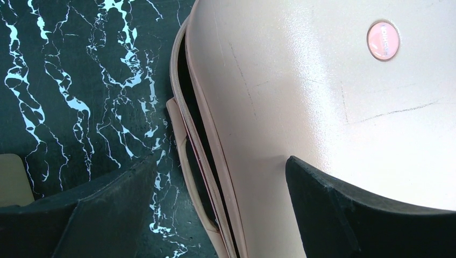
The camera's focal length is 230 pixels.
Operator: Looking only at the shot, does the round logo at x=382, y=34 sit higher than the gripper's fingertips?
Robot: yes
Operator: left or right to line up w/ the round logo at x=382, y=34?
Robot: right
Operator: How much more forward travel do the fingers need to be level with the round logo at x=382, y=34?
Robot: roughly 6.3 cm
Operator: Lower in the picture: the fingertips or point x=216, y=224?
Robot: point x=216, y=224
